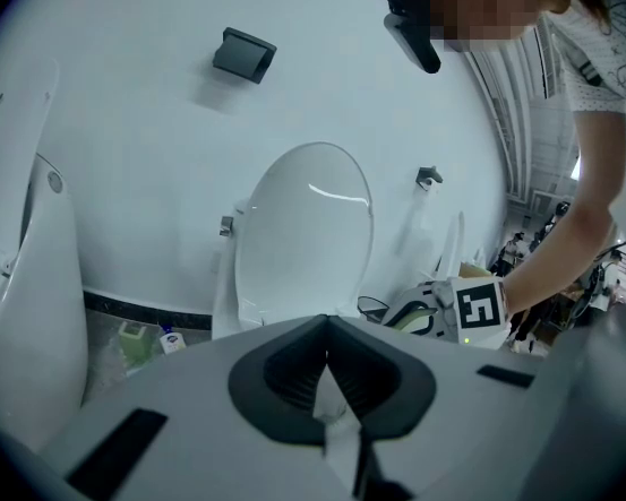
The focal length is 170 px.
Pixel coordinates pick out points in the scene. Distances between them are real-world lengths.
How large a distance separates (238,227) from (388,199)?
0.801 meters

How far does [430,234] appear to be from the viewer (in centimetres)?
118.0

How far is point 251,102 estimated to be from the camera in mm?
432

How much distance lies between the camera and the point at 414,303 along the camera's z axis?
0.251 metres

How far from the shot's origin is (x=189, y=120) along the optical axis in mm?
382

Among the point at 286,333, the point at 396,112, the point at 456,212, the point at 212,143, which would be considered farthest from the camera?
the point at 456,212

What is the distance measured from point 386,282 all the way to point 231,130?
1.200 m

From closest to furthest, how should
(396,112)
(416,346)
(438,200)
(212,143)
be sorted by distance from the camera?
(416,346), (212,143), (396,112), (438,200)

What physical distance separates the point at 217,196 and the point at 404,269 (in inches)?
49.09

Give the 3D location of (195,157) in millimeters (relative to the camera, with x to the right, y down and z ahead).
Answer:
(-380, -286, 440)

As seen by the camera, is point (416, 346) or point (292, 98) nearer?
point (416, 346)

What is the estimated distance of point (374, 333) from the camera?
0.284ft

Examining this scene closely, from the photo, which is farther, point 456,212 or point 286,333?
point 456,212

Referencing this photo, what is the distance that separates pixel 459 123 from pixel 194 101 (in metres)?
1.732

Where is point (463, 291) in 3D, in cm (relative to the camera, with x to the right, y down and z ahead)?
(19.3, 5.7, 17.4)

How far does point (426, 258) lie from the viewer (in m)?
1.283

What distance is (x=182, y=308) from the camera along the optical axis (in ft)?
1.982

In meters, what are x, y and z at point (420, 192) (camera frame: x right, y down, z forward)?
(0.694, -0.365, 0.942)

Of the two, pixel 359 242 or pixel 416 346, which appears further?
pixel 359 242

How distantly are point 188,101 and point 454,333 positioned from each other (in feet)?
2.776

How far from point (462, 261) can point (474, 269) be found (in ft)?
0.485

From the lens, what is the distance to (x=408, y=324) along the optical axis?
0.848ft

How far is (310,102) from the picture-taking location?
49.9cm
